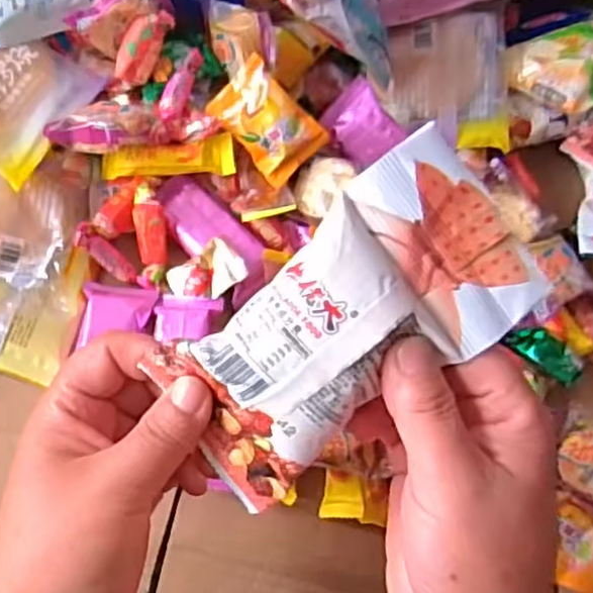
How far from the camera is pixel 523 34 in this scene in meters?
0.556

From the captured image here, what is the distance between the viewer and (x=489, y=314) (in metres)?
0.269

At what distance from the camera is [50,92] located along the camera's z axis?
415mm

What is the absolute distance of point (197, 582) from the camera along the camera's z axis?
1.268ft

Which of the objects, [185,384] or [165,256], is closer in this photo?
[185,384]

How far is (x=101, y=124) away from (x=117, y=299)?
102 mm

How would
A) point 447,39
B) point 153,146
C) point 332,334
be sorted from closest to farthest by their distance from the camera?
point 332,334
point 153,146
point 447,39

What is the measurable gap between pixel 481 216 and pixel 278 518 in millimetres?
223

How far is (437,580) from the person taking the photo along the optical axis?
251 mm

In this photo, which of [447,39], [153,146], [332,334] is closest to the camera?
[332,334]

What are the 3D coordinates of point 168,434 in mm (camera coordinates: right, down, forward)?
(-50, 54, 259)

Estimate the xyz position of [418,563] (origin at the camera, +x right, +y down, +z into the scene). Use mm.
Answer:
(42, 97, 256)

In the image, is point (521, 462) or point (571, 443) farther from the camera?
point (571, 443)

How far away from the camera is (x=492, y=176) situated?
481 millimetres

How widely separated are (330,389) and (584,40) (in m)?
0.376

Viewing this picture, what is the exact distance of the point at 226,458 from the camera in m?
0.274

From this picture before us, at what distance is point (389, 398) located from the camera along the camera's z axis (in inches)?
10.37

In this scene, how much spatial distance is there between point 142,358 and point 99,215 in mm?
172

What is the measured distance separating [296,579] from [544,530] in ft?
0.599

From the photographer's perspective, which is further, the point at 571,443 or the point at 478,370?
the point at 571,443

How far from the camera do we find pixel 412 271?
0.265 metres

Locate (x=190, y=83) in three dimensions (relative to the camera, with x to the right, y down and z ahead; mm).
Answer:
(-68, -131, 429)

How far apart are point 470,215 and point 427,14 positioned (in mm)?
289
